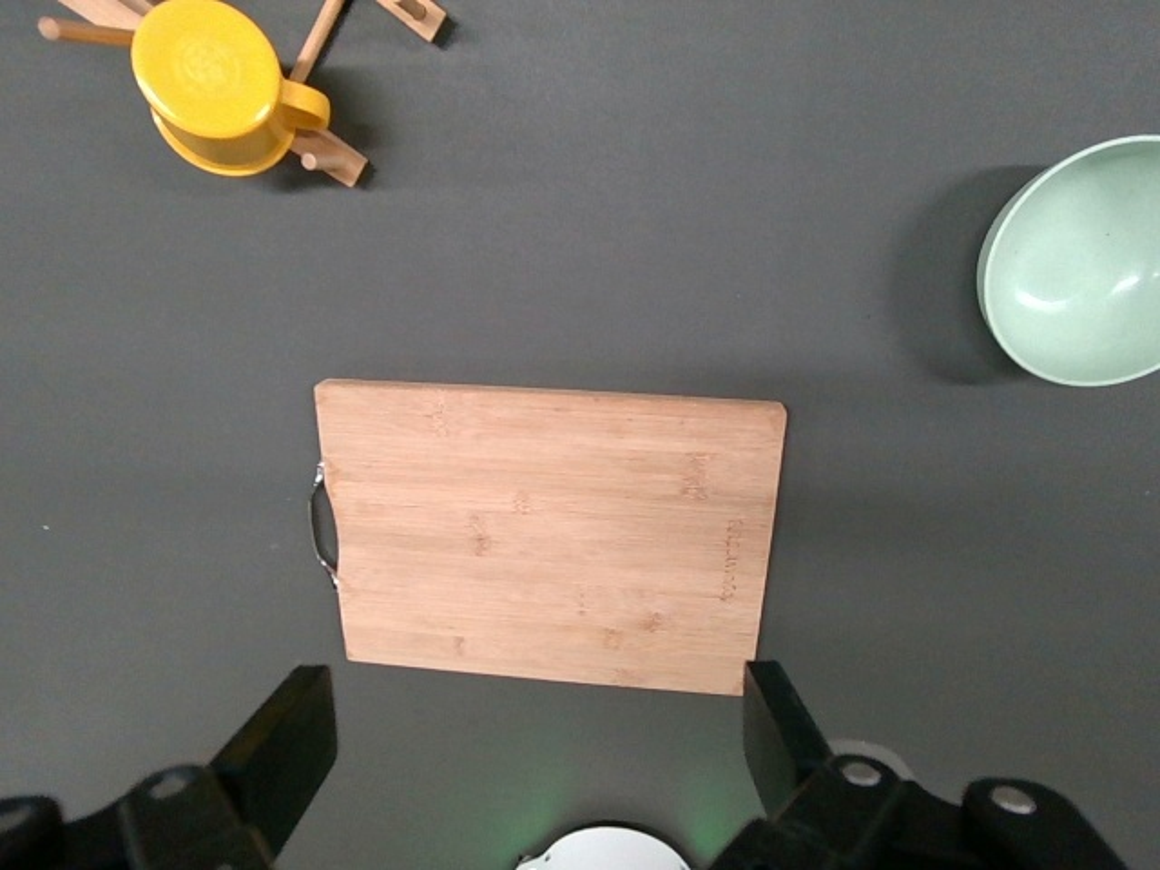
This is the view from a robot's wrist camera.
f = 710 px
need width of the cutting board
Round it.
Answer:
33 cm.
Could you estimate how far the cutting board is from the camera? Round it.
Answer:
52 cm.
